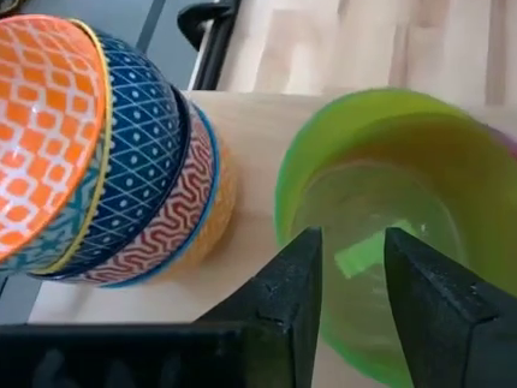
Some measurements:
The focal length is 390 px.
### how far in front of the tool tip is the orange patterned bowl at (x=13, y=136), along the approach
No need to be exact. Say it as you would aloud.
eleven centimetres

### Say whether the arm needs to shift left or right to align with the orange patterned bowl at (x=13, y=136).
left

